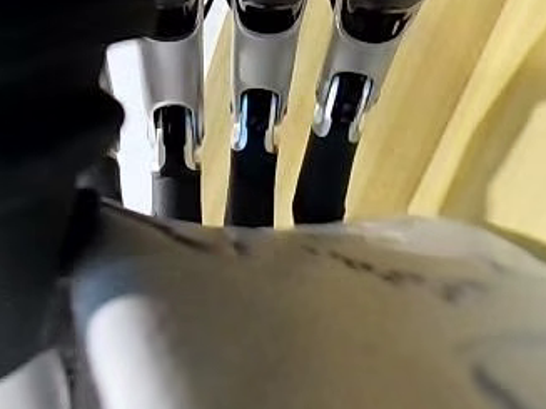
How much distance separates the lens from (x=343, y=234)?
9.4 cm

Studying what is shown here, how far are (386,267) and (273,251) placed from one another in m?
0.019

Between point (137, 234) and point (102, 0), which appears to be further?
point (137, 234)

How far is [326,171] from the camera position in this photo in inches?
5.84

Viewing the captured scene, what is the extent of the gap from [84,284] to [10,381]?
0.047ft

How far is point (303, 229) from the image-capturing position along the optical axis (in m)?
0.090

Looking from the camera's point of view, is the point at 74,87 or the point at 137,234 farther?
the point at 137,234

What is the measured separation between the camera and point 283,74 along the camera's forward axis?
0.138 m

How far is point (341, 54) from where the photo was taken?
12.8 centimetres

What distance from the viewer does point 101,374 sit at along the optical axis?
6.1 centimetres

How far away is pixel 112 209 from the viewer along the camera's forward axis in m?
0.082

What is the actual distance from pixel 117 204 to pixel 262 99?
0.241 feet

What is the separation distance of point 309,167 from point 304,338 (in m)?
0.089

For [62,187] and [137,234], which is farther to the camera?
[137,234]

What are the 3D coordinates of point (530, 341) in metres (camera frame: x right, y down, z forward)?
(0.038, 0.020, 0.080)

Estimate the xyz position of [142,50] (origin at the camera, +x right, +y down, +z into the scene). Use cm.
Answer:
(-3.3, -3.9, 12.4)

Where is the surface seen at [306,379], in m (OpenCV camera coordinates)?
(0.004, 0.021, 0.063)

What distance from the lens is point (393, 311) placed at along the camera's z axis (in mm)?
76

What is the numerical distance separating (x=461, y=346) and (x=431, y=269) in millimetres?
15

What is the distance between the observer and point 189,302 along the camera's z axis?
0.217 ft
